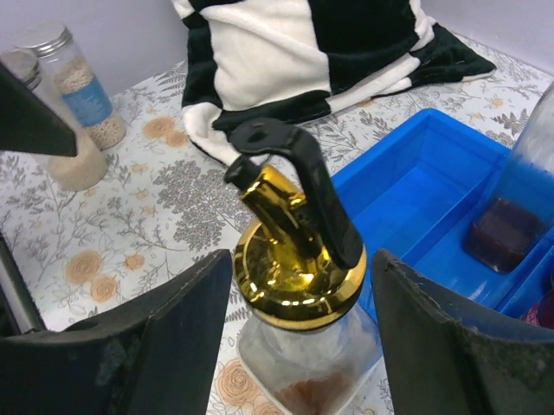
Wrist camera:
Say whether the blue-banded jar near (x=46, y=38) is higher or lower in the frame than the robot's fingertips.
higher

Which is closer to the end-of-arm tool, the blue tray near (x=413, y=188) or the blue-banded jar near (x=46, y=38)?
the blue tray

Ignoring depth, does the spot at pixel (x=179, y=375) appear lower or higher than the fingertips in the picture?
lower

